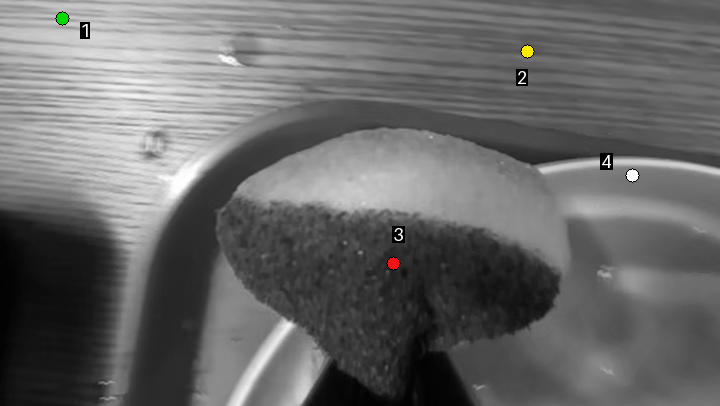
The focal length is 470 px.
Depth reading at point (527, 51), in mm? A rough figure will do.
Approx. 123 mm.
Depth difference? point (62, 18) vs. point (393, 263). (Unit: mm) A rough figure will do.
Approx. 63 mm.
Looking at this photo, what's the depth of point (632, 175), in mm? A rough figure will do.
Approx. 108 mm.
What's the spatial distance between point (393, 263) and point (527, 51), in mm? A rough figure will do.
Approx. 85 mm.
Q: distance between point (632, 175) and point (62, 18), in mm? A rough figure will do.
Approx. 155 mm.
